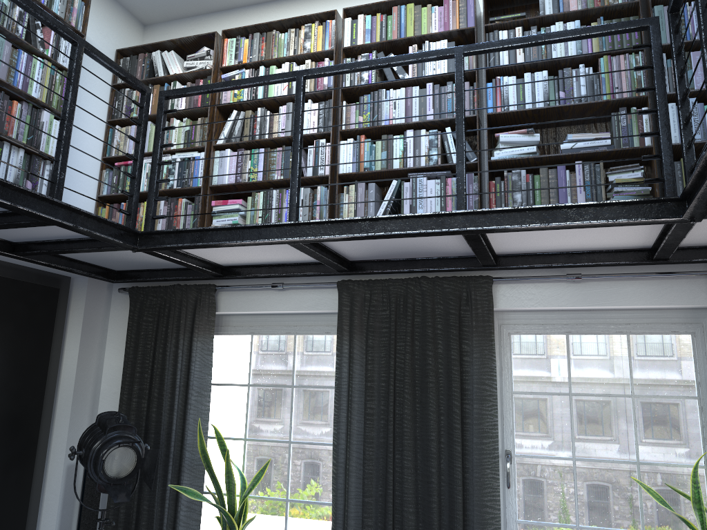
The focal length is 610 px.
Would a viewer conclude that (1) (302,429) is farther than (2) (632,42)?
Yes

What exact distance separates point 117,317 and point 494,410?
2676 mm

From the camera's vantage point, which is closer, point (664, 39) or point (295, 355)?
point (664, 39)

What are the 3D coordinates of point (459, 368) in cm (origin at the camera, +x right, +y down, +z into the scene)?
(59, 71, 339)

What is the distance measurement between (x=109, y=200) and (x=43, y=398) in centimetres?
140

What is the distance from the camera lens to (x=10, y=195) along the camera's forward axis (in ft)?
8.34

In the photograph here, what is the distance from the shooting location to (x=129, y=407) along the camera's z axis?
403 centimetres

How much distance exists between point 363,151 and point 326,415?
65.4 inches

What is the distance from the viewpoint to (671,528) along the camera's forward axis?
312 cm

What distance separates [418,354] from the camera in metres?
3.52

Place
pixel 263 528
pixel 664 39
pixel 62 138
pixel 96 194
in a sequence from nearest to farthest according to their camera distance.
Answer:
pixel 62 138 < pixel 664 39 < pixel 263 528 < pixel 96 194

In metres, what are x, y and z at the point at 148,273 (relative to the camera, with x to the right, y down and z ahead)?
(-1.44, 0.23, 4.29)

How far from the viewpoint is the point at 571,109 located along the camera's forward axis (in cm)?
341

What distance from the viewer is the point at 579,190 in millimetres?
3254

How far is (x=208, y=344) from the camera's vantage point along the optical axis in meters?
3.97

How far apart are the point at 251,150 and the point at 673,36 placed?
2.48m

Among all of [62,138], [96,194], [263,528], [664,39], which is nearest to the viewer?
[62,138]

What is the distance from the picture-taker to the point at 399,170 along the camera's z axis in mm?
3607

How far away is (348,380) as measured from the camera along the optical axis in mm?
3607

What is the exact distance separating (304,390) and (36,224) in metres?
1.89

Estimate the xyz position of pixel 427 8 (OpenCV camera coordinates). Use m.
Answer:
(0.46, -1.45, 3.82)

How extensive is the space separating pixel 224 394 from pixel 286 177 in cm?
152

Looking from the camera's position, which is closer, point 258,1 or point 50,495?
point 50,495
